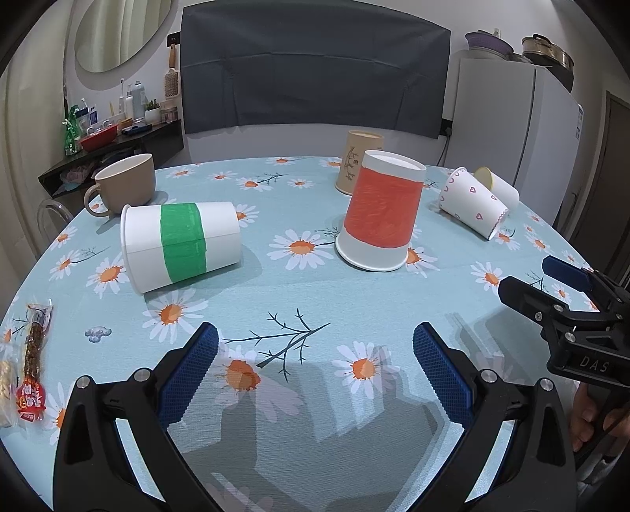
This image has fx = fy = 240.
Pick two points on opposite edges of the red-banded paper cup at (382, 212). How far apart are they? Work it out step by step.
Physical span: about 5.9 cm
Edge pixels: (349, 203), (415, 221)
Span in the image = sqrt((415 - 349)^2 + (221 - 203)^2) = 68 px
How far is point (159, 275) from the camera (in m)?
0.150
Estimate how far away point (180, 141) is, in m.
0.812
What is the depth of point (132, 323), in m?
0.144
